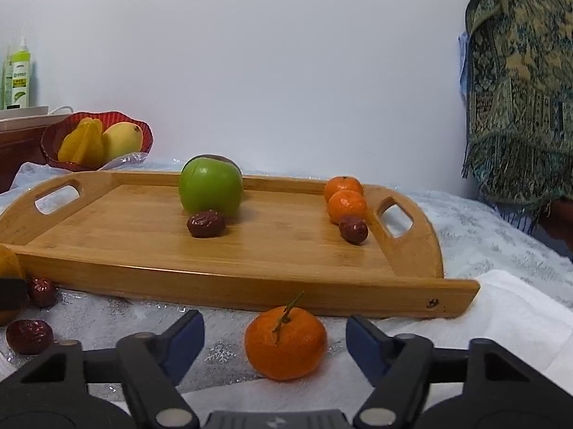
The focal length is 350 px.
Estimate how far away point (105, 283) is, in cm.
19.5
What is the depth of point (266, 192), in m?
0.421
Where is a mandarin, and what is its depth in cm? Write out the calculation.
Location: (285, 341)
Opposite edges: (249, 361), (324, 326)
Apparent span = sqrt((324 - 249)**2 + (361 - 326)**2) = 83 px
Actual span ~ 3.9 cm
Depth = focal length * actual span / apparent span = 350 * 3.9 / 83 = 16.4 cm
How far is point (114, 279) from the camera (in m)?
0.194
